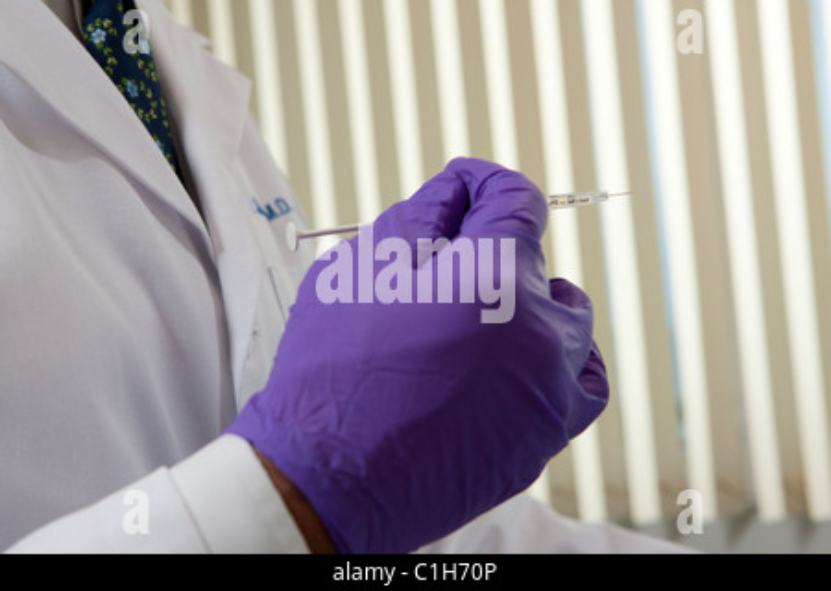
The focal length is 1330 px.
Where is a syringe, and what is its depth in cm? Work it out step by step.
Position in the image: (553, 202)
Opposite edges: (287, 239), (626, 194)
Span in the image = sqrt((626 - 287)^2 + (239 - 194)^2) = 342 px
Real span: about 14.7 cm
Depth = focal length * real span / span in the image = 1330 * 14.7 / 342 = 57.2 cm
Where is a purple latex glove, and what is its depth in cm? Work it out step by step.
Position in the image: (429, 370)
Opposite edges: (325, 525), (543, 200)
Span in the image = sqrt((543 - 325)^2 + (525 - 200)^2) = 391 px
Real span: about 12.8 cm
Depth = focal length * real span / span in the image = 1330 * 12.8 / 391 = 43.5 cm
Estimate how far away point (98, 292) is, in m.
0.52
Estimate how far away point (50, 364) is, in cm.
49.2
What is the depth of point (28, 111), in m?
0.55
